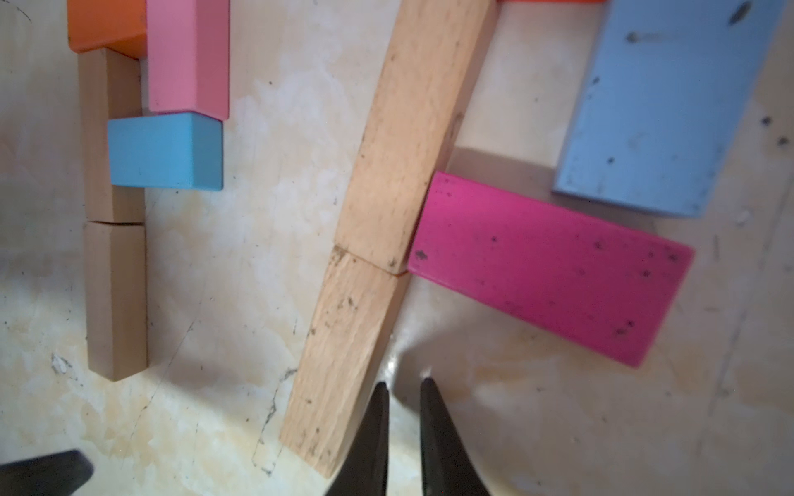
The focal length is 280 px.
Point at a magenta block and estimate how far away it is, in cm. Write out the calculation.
Position in the image: (545, 271)
Edge pixels: (529, 322), (565, 208)
Span in pixels = √((565 − 529)² + (322 − 208)²) = 120 px
Real span ≈ 2.8 cm
Distance from the camera = focal length × real span ÷ span in pixels = 280 × 2.8 ÷ 120 = 6.5 cm
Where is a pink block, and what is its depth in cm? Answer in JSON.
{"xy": [186, 56], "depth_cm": 10.7}
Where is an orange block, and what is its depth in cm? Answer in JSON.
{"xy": [105, 23], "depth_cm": 12.3}
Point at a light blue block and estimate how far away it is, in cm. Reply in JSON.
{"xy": [662, 108], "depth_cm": 5.9}
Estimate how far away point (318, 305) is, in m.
0.096
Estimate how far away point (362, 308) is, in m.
0.090
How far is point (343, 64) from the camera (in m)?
0.101
